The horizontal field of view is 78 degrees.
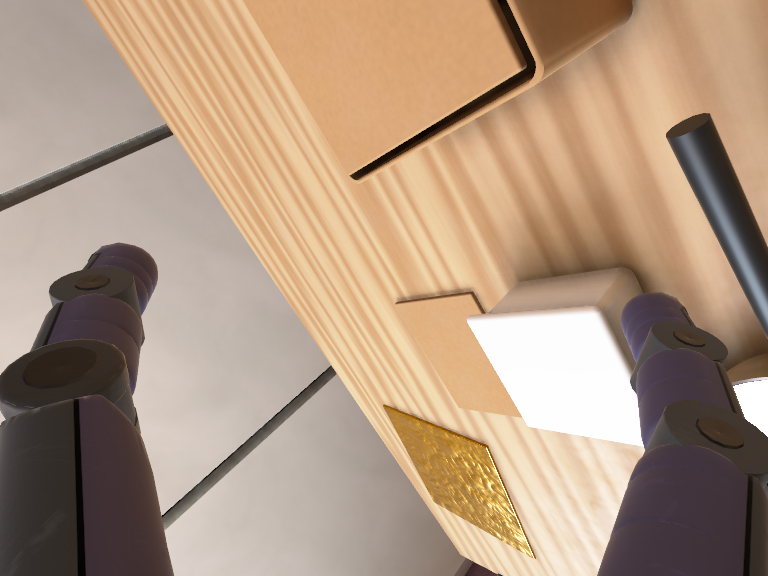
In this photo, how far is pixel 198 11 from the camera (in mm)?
626

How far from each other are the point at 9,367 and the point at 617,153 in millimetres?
388

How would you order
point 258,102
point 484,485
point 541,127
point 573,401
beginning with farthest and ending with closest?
point 484,485 > point 258,102 > point 573,401 > point 541,127

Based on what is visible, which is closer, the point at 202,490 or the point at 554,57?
the point at 554,57

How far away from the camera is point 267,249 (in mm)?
916

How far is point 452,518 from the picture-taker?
1.071 metres

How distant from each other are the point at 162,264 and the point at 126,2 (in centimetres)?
89.9

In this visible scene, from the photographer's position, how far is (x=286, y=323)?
1.711 metres

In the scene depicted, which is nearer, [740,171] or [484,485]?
[740,171]

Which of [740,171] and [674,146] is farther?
[740,171]

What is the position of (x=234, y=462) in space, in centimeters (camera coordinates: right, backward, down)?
(-49.8, -159.3, 58.2)

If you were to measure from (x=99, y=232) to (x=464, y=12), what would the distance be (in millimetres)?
1468

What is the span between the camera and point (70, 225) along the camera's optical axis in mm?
1381

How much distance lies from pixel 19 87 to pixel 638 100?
5.364 feet

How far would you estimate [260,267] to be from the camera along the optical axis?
1680 mm

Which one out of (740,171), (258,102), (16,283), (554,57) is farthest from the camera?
(16,283)

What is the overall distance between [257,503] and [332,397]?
16.91 inches

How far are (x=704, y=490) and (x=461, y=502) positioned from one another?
3.234ft

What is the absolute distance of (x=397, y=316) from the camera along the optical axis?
0.727 metres

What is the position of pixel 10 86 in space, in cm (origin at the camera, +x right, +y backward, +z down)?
(-104.5, -133.6, -56.4)

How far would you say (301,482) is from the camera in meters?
1.681

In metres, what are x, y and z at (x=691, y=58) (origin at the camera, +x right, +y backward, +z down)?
(0.192, -0.299, -0.143)

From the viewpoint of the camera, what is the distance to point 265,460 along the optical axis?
162.0cm
